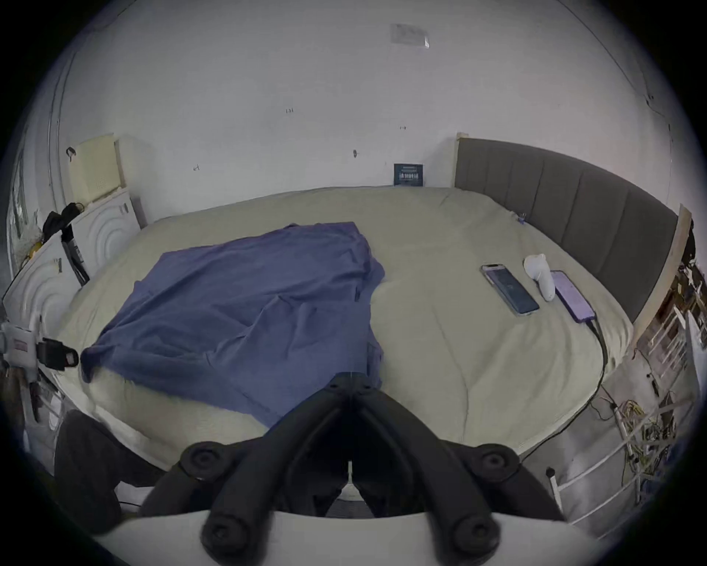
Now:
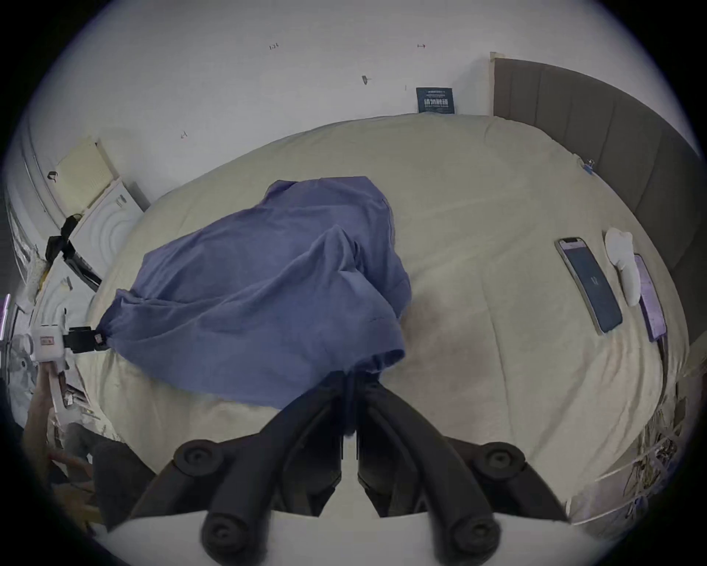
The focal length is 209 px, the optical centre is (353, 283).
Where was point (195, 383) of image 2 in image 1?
[223, 340]
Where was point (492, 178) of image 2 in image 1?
[439, 232]
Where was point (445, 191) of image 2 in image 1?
[405, 240]
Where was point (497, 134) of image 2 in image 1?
[451, 202]
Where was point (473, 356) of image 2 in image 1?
[421, 320]
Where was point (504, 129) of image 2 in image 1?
[458, 198]
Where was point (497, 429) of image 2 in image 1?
[444, 359]
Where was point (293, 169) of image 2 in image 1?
[296, 219]
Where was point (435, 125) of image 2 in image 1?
[404, 195]
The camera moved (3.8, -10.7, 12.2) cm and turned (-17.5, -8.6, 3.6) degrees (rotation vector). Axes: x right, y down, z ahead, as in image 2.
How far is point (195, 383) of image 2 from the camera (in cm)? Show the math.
Match in image 1: (223, 340)
Lens distortion: too large to triangulate
Depth by eye ≈ 17.8 cm
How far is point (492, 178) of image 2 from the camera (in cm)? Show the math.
Match in image 1: (439, 232)
Lens distortion: too large to triangulate
Depth by eye ≈ 28.3 cm
